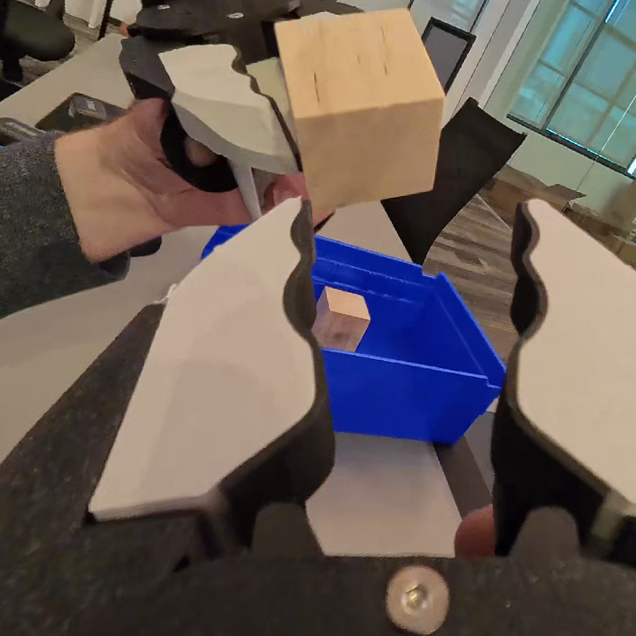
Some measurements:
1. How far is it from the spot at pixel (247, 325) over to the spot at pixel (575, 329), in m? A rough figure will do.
0.06 metres
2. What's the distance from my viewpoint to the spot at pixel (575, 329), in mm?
80 millimetres
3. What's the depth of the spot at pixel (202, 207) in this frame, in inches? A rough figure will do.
11 inches
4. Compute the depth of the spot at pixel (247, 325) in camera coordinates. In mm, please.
90 millimetres
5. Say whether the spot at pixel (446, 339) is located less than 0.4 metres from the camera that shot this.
no
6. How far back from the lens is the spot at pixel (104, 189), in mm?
288 millimetres
